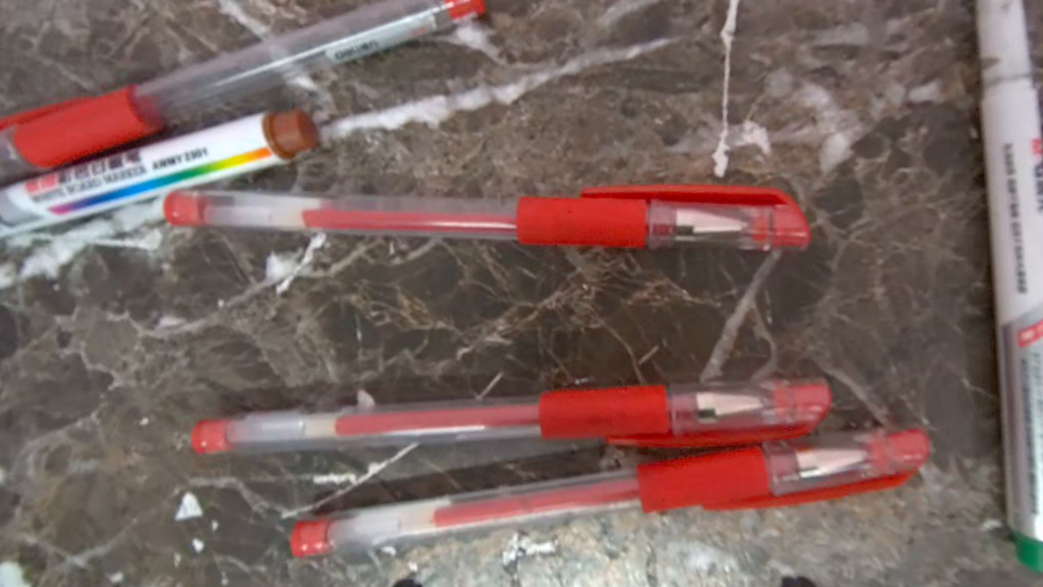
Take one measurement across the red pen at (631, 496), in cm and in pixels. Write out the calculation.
True size ~ 15.1 cm
Edge pixels: (292, 548), (928, 451)
Size in the image = sqrt((928 - 292)**2 + (548 - 451)**2) = 643 px
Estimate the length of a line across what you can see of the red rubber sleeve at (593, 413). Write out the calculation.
True size ~ 3.0 cm
Edge pixels: (539, 416), (669, 410)
Size in the image = sqrt((669 - 539)**2 + (416 - 410)**2) = 130 px
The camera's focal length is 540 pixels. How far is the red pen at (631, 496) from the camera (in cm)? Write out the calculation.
Depth = focal length * true size / size in the image = 540 * 15.1 / 643 = 12.7 cm
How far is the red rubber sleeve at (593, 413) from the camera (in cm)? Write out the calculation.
Depth = focal length * true size / size in the image = 540 * 3.0 / 130 = 12.5 cm
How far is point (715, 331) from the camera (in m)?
0.129
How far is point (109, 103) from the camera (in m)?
0.125
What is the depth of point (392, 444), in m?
0.130
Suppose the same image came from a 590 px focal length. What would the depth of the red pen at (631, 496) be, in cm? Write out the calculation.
Depth = focal length * true size / size in the image = 590 * 15.1 / 643 = 13.9 cm
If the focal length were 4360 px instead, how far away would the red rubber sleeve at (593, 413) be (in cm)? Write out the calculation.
Depth = focal length * true size / size in the image = 4360 * 3.0 / 130 = 100.6 cm
